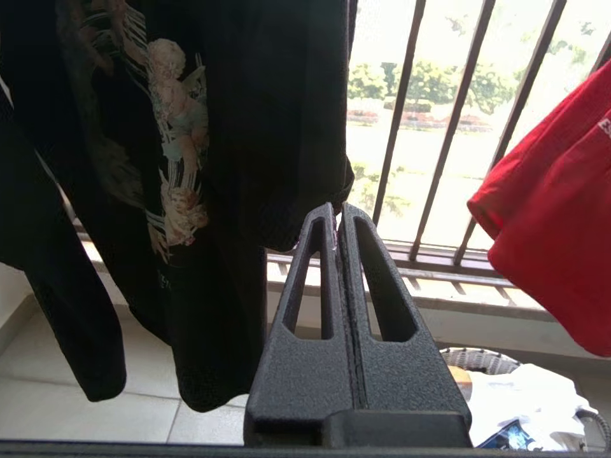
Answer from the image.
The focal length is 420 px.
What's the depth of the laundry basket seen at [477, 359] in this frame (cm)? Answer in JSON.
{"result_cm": 100.8}
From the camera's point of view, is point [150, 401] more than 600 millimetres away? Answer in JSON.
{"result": true}
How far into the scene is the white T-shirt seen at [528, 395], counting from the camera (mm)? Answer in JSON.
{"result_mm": 884}
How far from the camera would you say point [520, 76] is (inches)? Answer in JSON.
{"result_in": 38.0}
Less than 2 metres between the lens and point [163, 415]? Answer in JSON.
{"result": true}
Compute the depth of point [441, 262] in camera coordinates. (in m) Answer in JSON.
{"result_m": 1.258}
